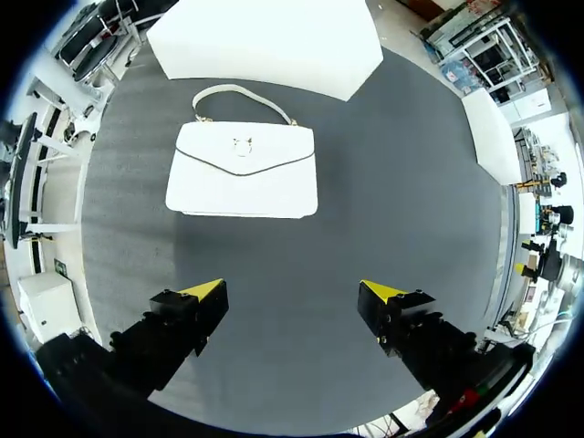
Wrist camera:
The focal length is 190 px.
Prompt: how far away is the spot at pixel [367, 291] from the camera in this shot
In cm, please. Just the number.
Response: 9.8

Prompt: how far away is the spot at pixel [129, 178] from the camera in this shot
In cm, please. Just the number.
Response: 25.6

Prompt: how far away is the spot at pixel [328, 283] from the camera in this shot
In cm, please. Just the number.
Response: 31.9

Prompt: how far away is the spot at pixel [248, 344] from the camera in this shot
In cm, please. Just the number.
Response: 28.9

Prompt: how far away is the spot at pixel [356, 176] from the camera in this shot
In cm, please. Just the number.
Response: 33.4

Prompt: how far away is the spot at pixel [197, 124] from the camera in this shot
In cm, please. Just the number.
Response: 22.7

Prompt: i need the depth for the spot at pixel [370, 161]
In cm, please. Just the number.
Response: 34.2

